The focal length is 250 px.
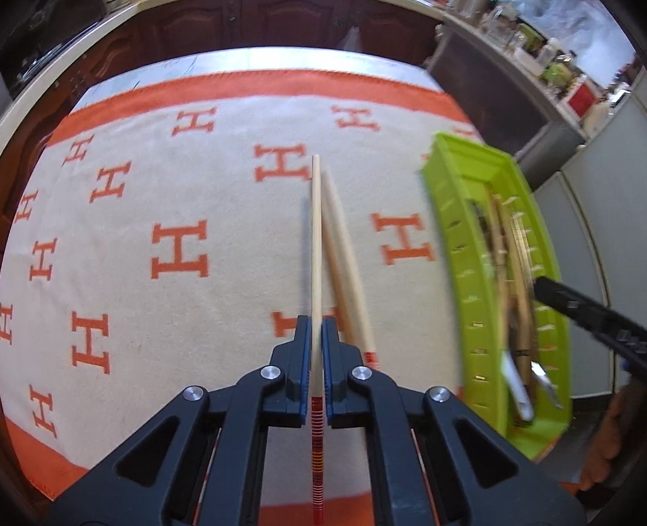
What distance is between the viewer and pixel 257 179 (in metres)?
0.19

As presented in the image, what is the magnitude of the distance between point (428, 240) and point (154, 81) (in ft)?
1.39

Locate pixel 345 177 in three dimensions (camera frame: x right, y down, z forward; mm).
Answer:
(19, -74, 210)

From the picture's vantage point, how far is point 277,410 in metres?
0.07

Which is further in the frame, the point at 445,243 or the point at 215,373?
the point at 445,243

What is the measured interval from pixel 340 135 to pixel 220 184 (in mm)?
127

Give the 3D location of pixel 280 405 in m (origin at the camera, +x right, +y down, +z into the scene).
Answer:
(-0.013, 0.043, 0.067)

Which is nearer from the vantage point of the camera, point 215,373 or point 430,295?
point 215,373

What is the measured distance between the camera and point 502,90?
0.46 m

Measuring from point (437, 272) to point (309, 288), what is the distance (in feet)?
0.35

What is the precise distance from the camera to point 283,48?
30.5cm

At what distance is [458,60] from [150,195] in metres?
0.97

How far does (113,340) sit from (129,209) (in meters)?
0.11

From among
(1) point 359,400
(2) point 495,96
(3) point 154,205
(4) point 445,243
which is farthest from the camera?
(2) point 495,96

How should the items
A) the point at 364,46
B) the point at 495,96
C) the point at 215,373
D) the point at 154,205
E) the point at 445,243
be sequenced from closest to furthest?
1. the point at 215,373
2. the point at 154,205
3. the point at 445,243
4. the point at 495,96
5. the point at 364,46

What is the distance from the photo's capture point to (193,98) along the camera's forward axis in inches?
8.78

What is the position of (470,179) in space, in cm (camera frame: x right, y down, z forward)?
(16.8, -9.4, 24.1)

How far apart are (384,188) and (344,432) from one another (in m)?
0.20

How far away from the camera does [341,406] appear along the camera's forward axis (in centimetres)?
6.7

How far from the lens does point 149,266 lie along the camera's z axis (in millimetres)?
154

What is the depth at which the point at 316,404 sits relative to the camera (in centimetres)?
10.7

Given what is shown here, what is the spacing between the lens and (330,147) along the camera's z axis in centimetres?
22.1
